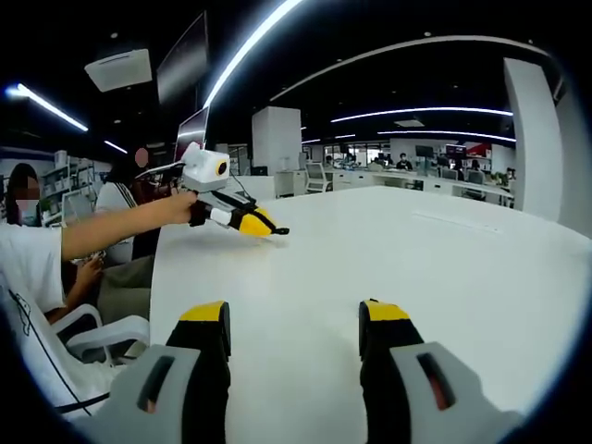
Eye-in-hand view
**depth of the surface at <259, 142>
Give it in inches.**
191.6

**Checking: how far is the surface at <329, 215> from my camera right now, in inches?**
22.2

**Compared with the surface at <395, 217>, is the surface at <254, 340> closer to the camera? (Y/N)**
Y

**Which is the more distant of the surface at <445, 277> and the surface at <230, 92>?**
surface at <230, 92>

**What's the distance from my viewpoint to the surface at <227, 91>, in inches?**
143.2

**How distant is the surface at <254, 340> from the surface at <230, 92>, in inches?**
200.2

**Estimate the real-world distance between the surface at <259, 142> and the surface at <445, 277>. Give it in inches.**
208.9

